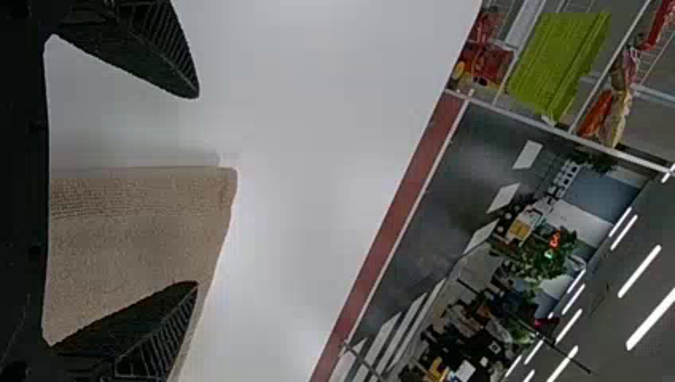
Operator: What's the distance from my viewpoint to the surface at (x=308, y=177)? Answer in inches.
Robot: It's about 15.7 inches away.
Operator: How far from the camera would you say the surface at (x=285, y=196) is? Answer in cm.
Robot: Roughly 38.5 centimetres from the viewpoint.
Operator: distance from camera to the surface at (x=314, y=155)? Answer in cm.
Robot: Approximately 38.6 centimetres.
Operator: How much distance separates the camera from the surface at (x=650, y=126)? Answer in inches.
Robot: Somewhere near 61.4 inches.
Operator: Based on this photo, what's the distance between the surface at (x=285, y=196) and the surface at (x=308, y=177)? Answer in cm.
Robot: 3.5 centimetres
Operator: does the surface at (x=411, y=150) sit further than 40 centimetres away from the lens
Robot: yes
